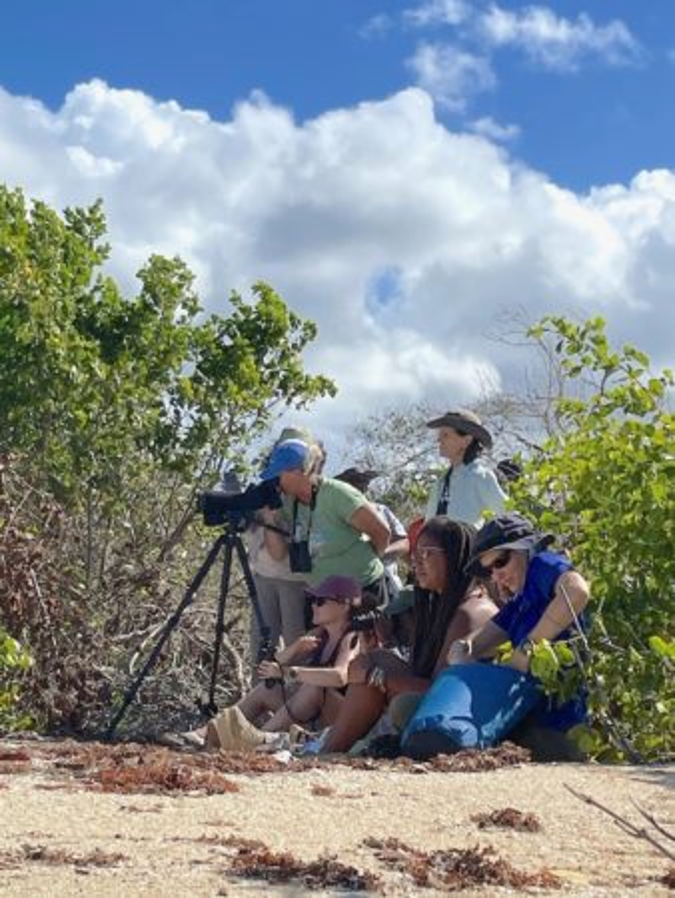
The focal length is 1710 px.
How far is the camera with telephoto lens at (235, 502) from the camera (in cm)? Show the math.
Edge pixels: (198, 510), (280, 493)
Physical size ≈ 38.5 cm
Size in the image = √((280 - 198)² + (510 - 493)²) = 84 px
Distance from the camera = focal length × physical size / size in the image = 1710 × 38.5 / 84 = 783.8 cm
